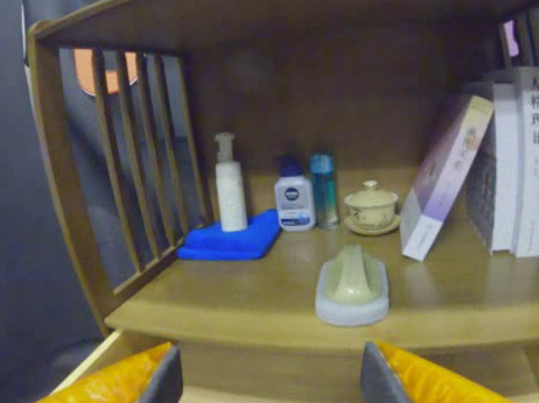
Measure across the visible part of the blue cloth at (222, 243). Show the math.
Real span ~ 16.5 cm
Opposite edges: (177, 255), (279, 230)
Apparent span = sqrt((279 - 177)**2 + (255 - 230)**2) = 105 px
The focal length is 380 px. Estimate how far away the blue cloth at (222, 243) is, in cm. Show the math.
Distance = focal length * real span / apparent span = 380 * 16.5 / 105 = 59.7 cm
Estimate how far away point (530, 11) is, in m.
0.324
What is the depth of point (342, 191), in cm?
63.1
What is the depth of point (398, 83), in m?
0.547
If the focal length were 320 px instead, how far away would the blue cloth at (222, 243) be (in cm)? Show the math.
Distance = focal length * real span / apparent span = 320 * 16.5 / 105 = 50.3 cm
